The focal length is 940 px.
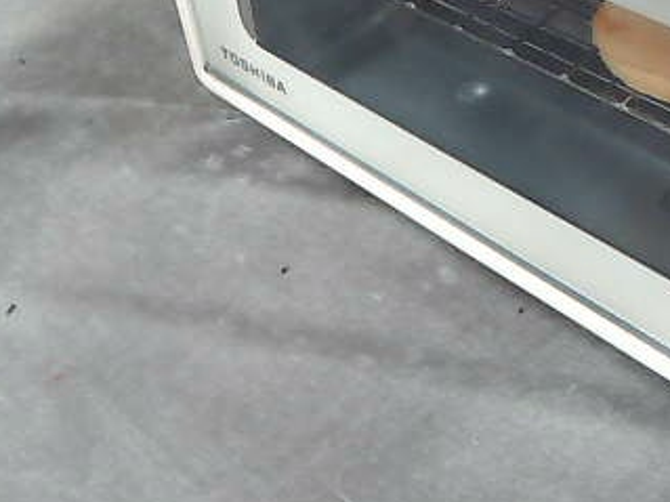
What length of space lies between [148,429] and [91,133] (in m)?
0.184

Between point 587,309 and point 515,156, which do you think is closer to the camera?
point 587,309

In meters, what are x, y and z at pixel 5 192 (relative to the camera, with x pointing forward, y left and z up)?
(0.466, 0.166, 0.030)

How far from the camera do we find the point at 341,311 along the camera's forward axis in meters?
0.400

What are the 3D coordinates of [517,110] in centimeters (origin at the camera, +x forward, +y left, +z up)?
(41.9, -7.6, 5.9)

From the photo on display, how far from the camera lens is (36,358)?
399mm

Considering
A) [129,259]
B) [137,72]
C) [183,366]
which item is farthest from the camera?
[137,72]

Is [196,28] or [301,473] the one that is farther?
[196,28]

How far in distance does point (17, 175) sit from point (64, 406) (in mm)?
146

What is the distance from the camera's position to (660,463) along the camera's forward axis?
34.4 centimetres

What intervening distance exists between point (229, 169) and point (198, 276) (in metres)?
0.066

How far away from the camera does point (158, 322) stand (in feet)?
1.326

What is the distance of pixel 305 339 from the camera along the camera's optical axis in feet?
1.285

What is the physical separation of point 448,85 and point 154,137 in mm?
148

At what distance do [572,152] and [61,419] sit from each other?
0.760 feet

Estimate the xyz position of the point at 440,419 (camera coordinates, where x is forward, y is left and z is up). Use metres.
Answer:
(0.363, -0.040, -0.064)

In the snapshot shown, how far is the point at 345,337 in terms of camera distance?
391mm

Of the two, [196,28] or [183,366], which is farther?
[196,28]

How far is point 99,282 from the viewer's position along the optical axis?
1.386 ft

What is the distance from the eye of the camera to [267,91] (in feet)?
1.429

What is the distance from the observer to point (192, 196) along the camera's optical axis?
1.479ft

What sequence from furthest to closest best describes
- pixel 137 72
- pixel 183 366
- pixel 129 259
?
pixel 137 72, pixel 129 259, pixel 183 366

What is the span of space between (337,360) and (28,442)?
131mm
